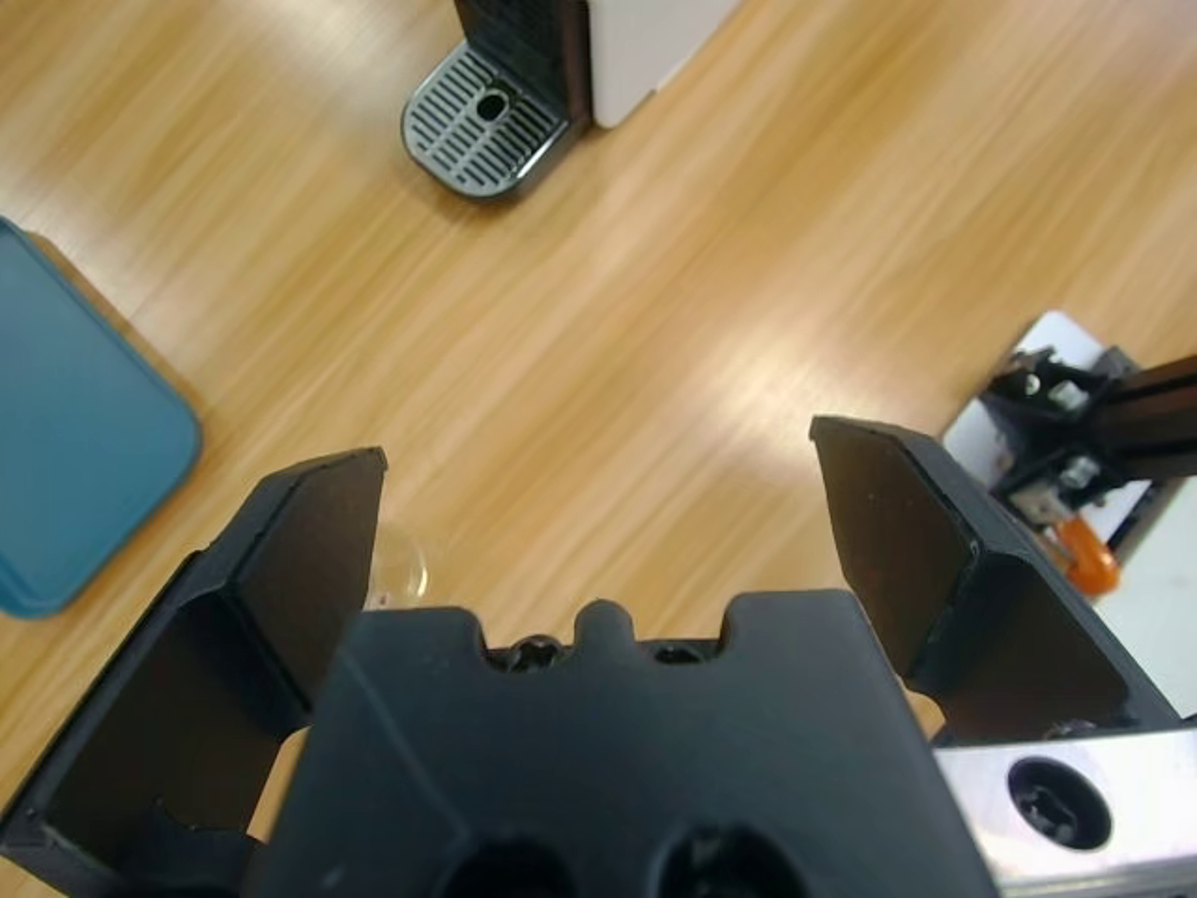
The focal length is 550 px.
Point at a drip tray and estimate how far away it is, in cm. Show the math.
Pixel: (479, 131)
Edges: (421, 88), (534, 173)
Apparent span = sqrt((534 - 421)^2 + (173 - 88)^2) = 141 px
Physical span: about 8.4 cm
Depth = focal length * physical span / apparent span = 550 * 8.4 / 141 = 32.8 cm
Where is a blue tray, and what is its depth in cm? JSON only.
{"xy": [98, 434], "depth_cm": 33.8}
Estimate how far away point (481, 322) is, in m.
0.339
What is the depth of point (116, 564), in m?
0.333
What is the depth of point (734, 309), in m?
0.337
